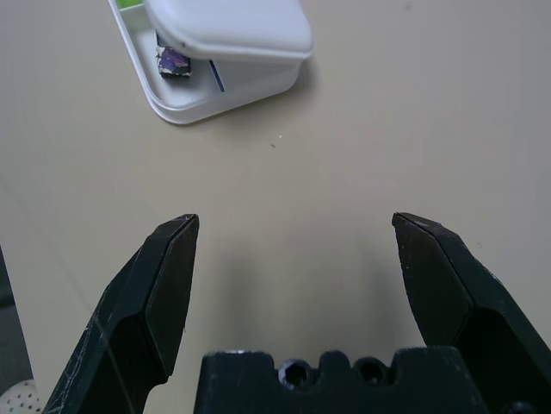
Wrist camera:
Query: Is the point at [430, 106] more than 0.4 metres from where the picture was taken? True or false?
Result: False.
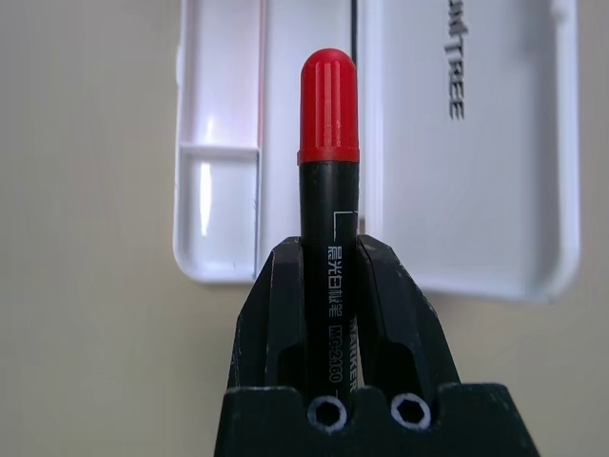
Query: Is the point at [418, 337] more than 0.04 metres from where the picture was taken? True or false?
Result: True.
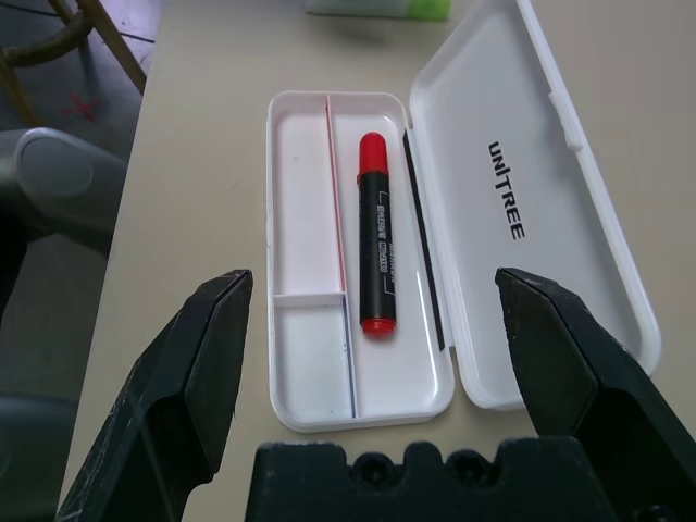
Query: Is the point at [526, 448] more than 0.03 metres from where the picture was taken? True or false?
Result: True.
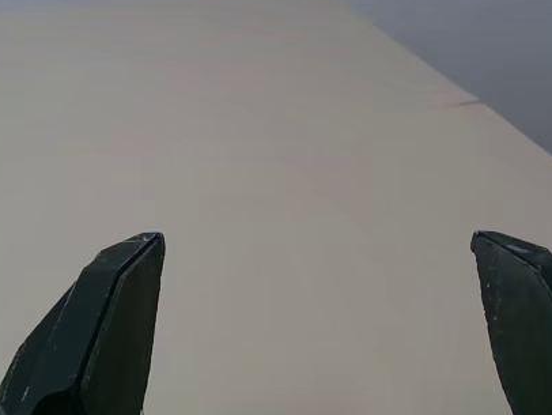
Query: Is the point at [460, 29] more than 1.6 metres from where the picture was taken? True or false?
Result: False.
